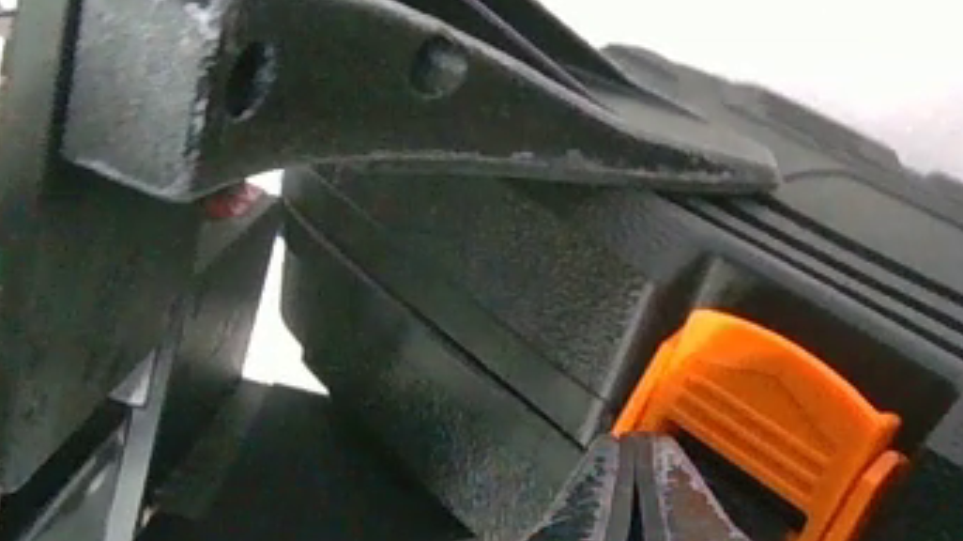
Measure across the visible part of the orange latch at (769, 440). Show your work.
Actual span ≈ 4.0 cm
Opposite edges: (653, 355), (868, 514)
Span in pixels = sqrt((868 - 653)^2 + (514 - 355)^2) = 267 px
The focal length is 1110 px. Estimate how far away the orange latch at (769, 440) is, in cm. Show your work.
Distance = focal length * actual span / span in pixels = 1110 * 4.0 / 267 = 16.6 cm
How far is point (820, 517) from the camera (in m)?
0.15
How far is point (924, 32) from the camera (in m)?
0.27
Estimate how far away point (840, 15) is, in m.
0.28
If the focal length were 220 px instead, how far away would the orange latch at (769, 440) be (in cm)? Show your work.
Distance = focal length * actual span / span in pixels = 220 * 4.0 / 267 = 3.3 cm
